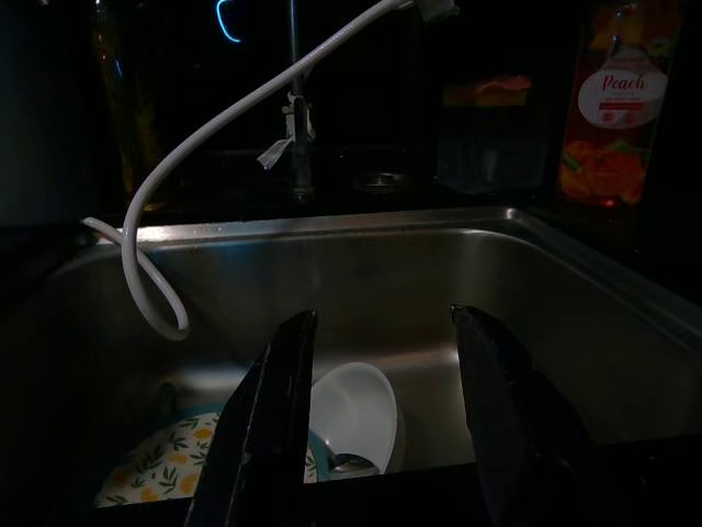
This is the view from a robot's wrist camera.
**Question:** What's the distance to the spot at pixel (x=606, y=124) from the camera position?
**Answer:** Approximately 0.489 m.

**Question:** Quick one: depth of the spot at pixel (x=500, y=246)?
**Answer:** Roughly 0.538 m.

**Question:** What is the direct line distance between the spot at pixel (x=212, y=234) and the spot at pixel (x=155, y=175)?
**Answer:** The distance is about 0.144 m.

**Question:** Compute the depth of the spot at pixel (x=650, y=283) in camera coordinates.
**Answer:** The depth is 0.373 m.

